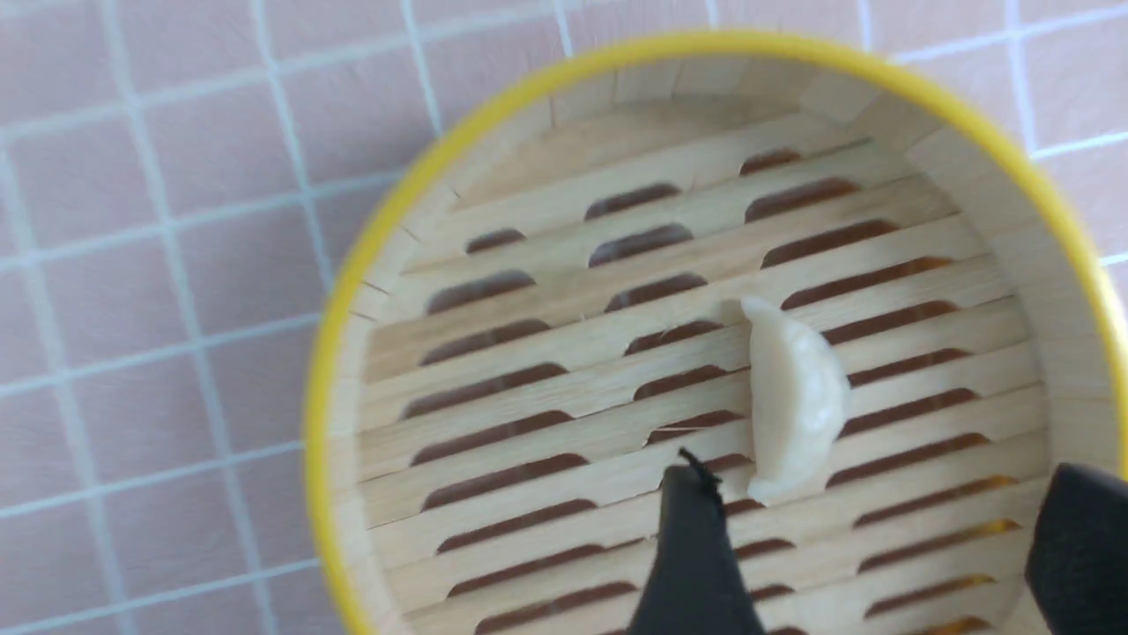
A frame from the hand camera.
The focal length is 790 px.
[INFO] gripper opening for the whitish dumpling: 25 millimetres.
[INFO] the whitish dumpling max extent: 45 millimetres.
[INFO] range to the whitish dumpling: 212 millimetres.
